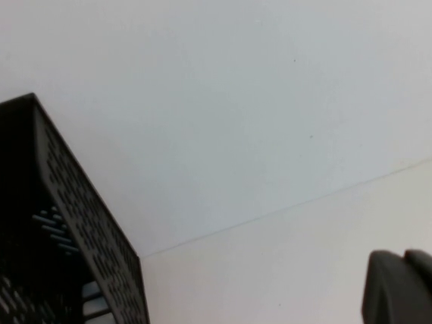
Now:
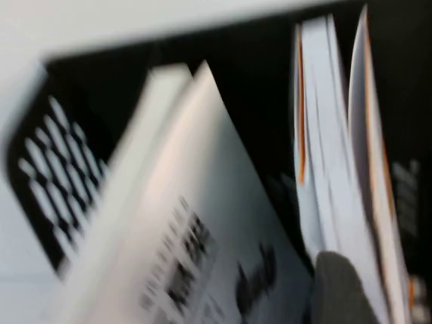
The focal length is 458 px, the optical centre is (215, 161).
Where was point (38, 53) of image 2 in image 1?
out of view
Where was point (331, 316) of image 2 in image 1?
on the gripper
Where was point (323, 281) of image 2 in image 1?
on the gripper
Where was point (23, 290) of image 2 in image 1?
out of view
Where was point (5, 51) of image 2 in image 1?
out of view
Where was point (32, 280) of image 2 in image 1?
out of view
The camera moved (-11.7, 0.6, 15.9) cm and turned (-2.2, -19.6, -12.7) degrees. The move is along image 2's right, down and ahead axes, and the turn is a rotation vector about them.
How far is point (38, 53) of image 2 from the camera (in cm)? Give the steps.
Same point in image 1: out of view, so can't triangulate
Depth ≈ 29.6 cm
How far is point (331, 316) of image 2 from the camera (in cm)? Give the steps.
Same point in image 1: it moves with the camera, so can't triangulate
Depth ≈ 8.4 cm
